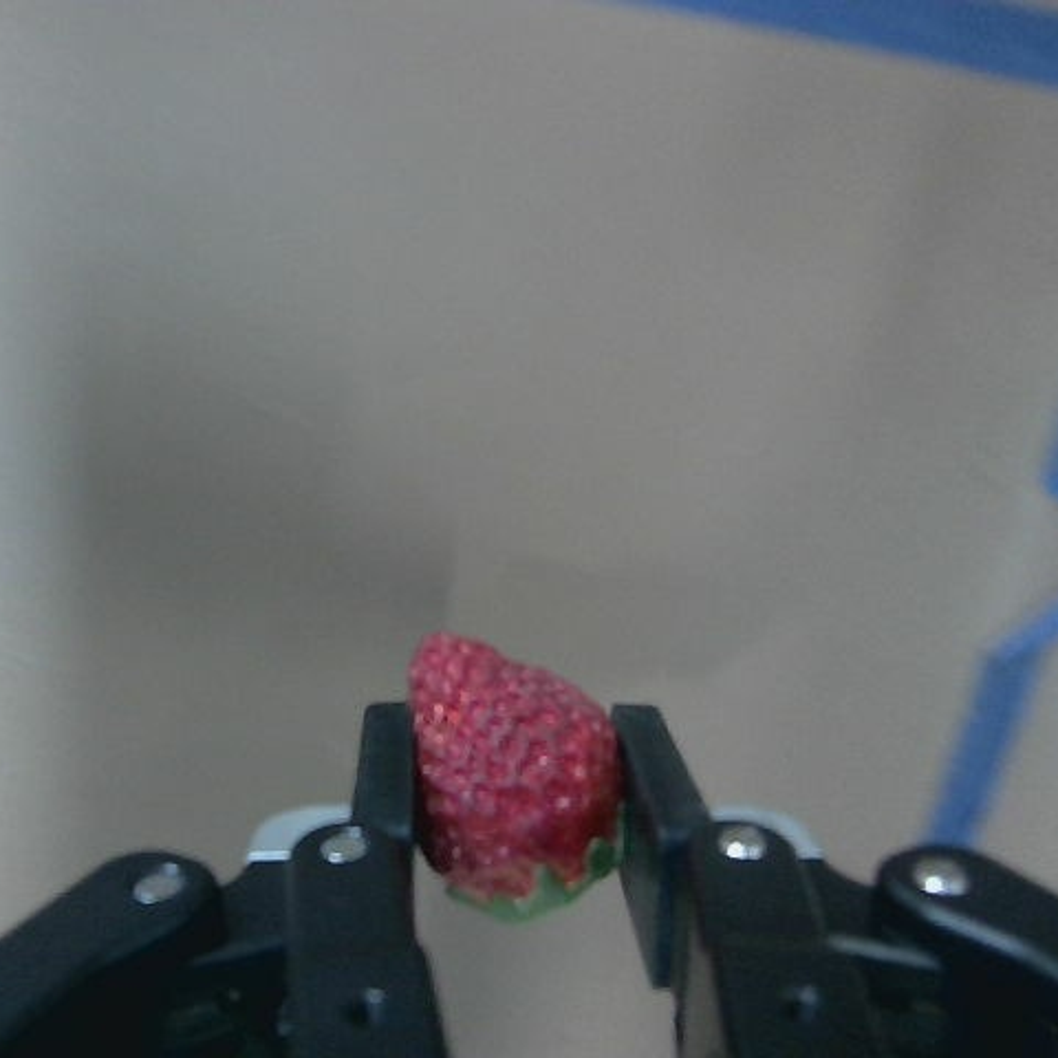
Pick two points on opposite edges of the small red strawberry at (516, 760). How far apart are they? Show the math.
Real size ~ 3.4 cm
Edge pixels: (507, 658), (531, 912)
Size in pixels = sqrt((531 - 507)**2 + (912 - 658)**2) = 255 px
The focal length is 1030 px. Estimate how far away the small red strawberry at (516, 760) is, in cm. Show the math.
Depth = focal length * real size / size in pixels = 1030 * 3.4 / 255 = 13.7 cm
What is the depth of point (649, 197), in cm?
15.7
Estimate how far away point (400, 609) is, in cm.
17.9
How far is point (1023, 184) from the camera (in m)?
0.154
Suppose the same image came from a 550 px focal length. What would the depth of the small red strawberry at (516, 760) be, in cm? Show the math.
Depth = focal length * real size / size in pixels = 550 * 3.4 / 255 = 7.3 cm
